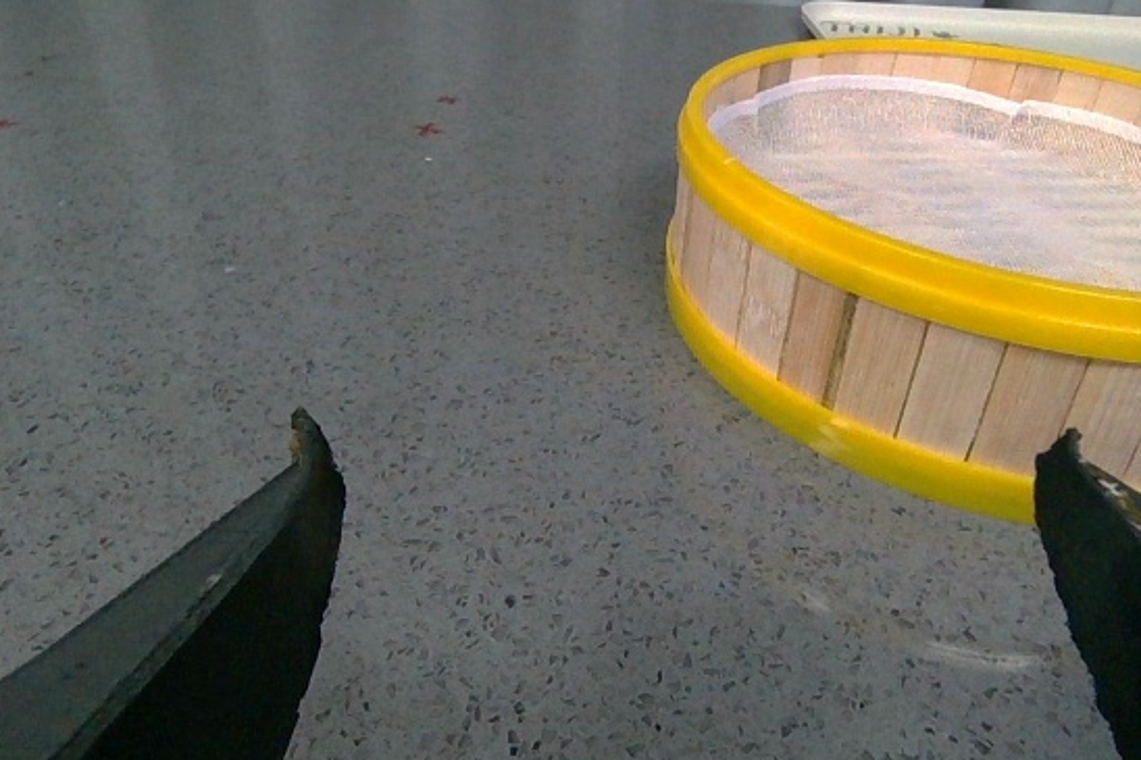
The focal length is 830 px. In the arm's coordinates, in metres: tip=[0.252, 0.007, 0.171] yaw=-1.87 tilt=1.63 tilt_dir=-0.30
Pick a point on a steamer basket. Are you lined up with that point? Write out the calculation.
Steamer basket: pixel (925, 365)
Spot straight below the gripper: below the picture
Error right in the picture ≈ 0.070 m
Error up in the picture ≈ 0.093 m
Picture right, in the arm's axes = (cos(yaw), sin(yaw)) = (cos(-1.87), sin(-1.87)) = (-0.295, -0.956)
Picture up, in the arm's axes = (-sin(yaw), cos(yaw)) = (0.956, -0.295)
Move = error right × picture right + error up × picture up = 0.070 × (-0.295, -0.956) + 0.093 × (0.956, -0.295) = (0.068, -0.094) m
Target = tip + move = (0.252, 0.007) + (0.068, -0.094) = (0.320, -0.087) m
Length of the move = √(0.068² + (-0.094)²) = 0.116 m
Lined up (within 0.02 m)? 0.116 ≥ 0.02, so no
